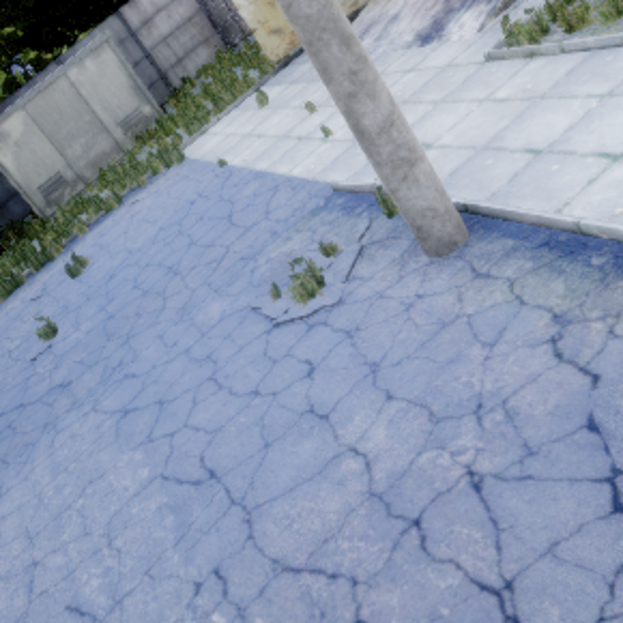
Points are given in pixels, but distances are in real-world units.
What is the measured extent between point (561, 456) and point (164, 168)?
14.6 metres

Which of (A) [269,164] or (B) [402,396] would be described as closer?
(B) [402,396]

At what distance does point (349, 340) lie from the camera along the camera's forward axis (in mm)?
7236

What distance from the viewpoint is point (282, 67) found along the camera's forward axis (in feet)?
61.9

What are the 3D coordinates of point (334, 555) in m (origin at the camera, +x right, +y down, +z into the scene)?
(0.13, 1.80, 5.21)

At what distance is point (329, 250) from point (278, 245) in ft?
5.02

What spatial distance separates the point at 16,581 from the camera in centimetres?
702

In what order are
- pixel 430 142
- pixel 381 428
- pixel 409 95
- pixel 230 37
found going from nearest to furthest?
pixel 381 428 < pixel 430 142 < pixel 409 95 < pixel 230 37

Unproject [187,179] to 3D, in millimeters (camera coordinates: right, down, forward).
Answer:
(-2927, -3077, 15643)

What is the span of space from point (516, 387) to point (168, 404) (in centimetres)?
420

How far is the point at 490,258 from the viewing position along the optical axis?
23.1 feet

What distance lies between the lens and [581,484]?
4697 mm

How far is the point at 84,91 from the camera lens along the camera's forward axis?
21151 millimetres

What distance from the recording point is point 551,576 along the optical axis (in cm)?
432

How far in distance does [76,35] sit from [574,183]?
943 inches

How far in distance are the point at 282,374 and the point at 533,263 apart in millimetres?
2665

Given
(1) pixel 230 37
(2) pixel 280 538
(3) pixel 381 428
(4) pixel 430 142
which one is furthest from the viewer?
(1) pixel 230 37

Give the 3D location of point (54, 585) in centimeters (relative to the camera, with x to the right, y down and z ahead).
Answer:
(-259, 275, 662)

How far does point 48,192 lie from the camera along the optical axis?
70.2 feet

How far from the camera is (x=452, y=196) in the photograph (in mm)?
8089

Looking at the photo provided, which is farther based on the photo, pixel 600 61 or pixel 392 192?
pixel 600 61

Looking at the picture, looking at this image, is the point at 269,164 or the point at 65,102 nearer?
the point at 269,164

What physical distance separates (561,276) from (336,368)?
2.18 meters
